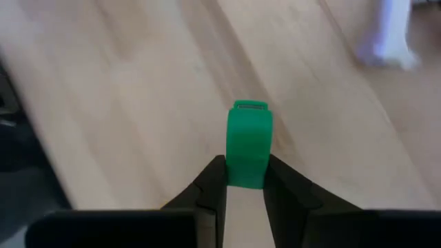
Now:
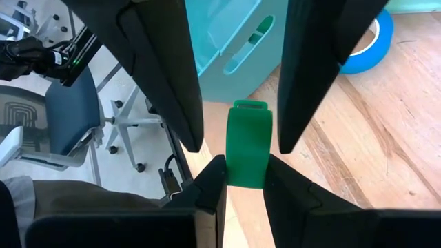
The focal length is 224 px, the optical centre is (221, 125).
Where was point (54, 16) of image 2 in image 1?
out of view
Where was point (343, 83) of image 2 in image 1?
out of view
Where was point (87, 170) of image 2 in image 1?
out of view
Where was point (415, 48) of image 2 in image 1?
out of view
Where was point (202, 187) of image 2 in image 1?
on the gripper
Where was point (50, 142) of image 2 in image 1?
out of view
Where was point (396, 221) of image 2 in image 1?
on the gripper
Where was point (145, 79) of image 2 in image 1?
moved
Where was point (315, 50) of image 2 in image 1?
moved
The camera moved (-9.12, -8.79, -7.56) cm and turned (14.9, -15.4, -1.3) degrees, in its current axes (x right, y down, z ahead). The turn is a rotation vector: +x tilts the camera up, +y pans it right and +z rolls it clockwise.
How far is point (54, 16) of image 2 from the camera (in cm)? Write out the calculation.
Match in image 1: out of view, so can't triangulate
Depth ≈ 274.2 cm
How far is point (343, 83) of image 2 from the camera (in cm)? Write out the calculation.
Match in image 1: out of view, so can't triangulate
Depth ≈ 22.9 cm
